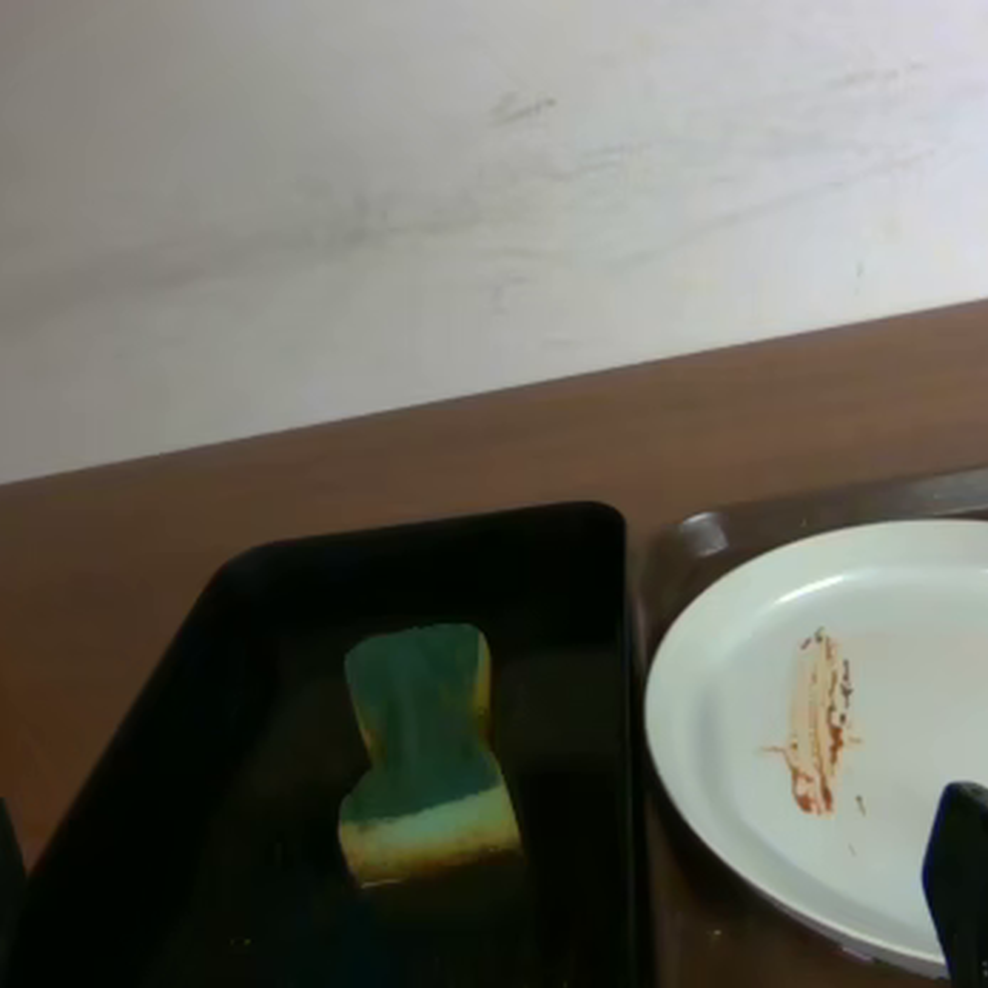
As seen from the wrist camera, should the plate located at x=912, y=656 be pushed left or right so that it lines up with the gripper? Left
Which direction, right or left, would a robot push the plate located at x=912, y=656 to get it to the sponge located at x=425, y=812? Left
Regarding the picture, is the sponge located at x=425, y=812 down or up from the plate located at x=912, y=656? Down
Would a 50 centimeters advance of the gripper leave its fingertips short of the spot where they're even with the plate located at x=912, y=656? Return a boolean. False
